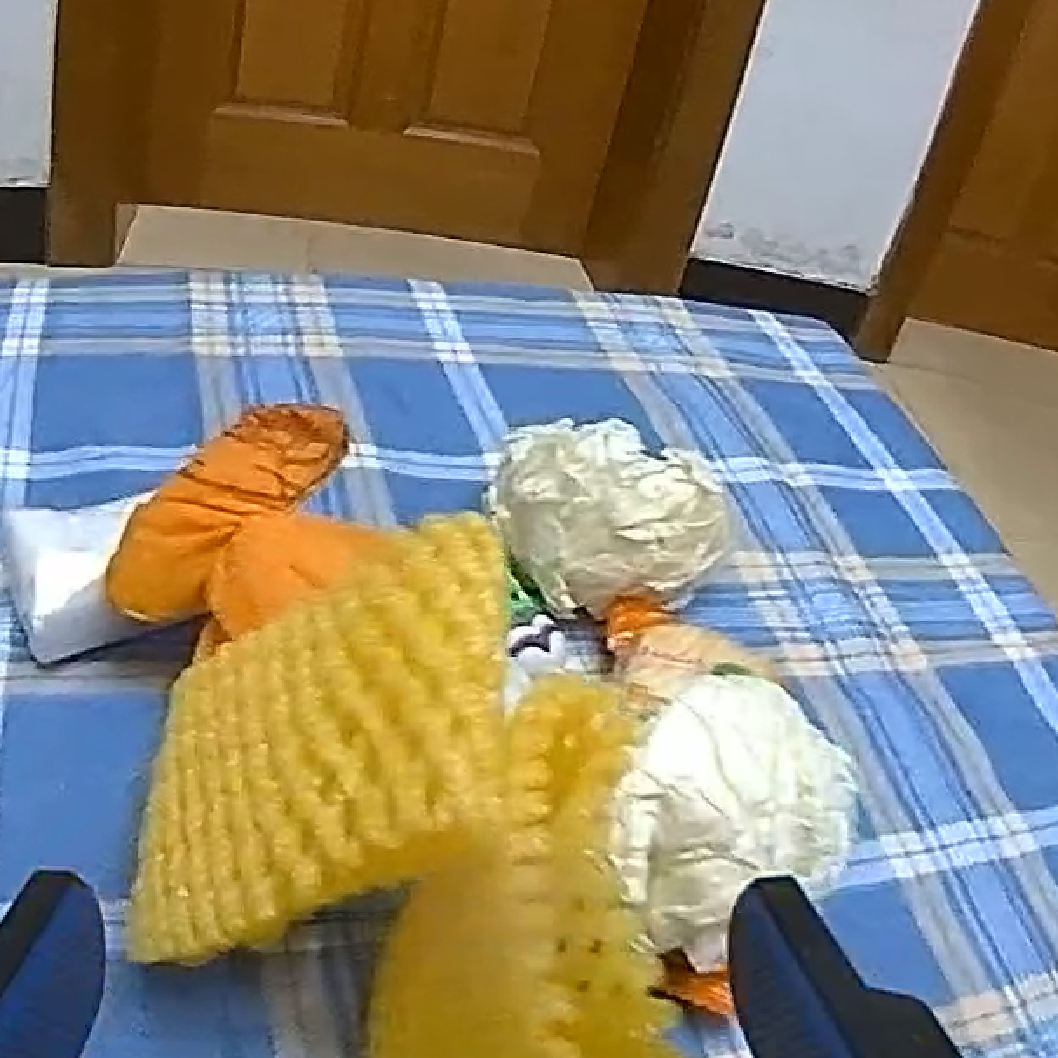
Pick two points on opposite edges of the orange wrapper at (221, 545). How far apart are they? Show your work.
Actual size ≈ 5.6 cm
Endpoints: (124, 613), (340, 463)
Size in the image = √((340 - 124)² + (613 - 463)²) = 263 px
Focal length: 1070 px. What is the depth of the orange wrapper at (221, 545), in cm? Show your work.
Distance = focal length · actual size / size in the image = 1070 · 5.6 / 263 = 22.8 cm
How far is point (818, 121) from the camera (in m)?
1.45
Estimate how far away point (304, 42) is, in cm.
152.7
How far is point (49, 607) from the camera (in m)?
0.23
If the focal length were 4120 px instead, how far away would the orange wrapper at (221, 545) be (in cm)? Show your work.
Distance = focal length · actual size / size in the image = 4120 · 5.6 / 263 = 87.7 cm
